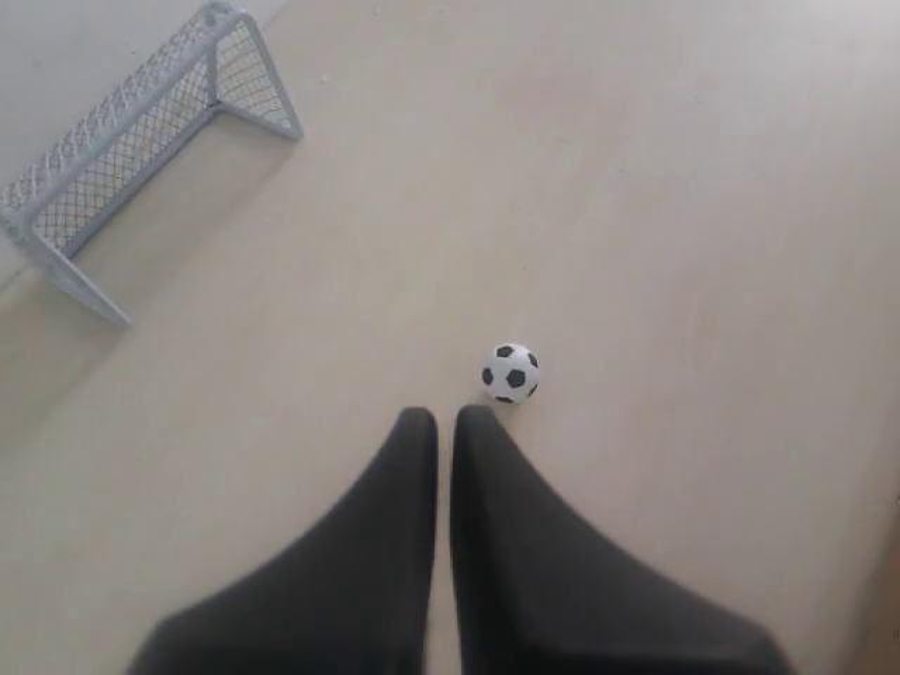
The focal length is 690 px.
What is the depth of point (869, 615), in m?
0.34
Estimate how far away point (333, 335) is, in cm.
45.9
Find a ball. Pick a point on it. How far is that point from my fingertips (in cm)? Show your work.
Where the fingertips would meet: at (456, 490), depth ≈ 12.0 cm
Ball: at (511, 373), depth ≈ 39.2 cm
Ahead = object depth − fingertip depth = 39.2 − 12.0 = 27.2 cm
Right of the fingertips ≈ 3.5 cm
Down from the fingertips ≈ 0.6 cm
Total distance = √(ahead² + right² + down²) = √(27.2² + 3.5² + 0.6²) = 27.4 cm
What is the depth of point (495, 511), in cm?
8.1
